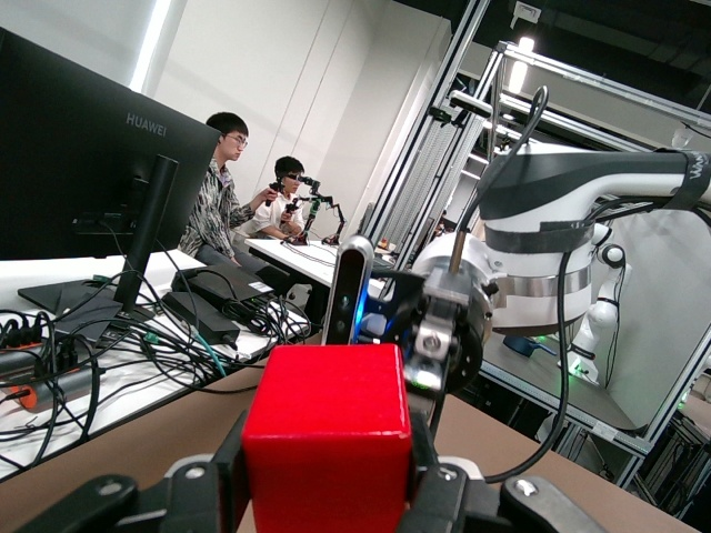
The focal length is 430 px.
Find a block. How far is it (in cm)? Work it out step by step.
Pixel: (326, 453)
Opposite edges: (241, 441), (411, 437)
Size in pixels = √((411 - 241)² + (441 - 437)²) = 170 px
Physical size ≈ 4.8 cm
Depth = focal length × physical size / size in pixels = 430 × 4.8 / 170 = 12.1 cm
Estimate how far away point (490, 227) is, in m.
0.401
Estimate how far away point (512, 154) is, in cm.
36.1
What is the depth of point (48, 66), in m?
0.589
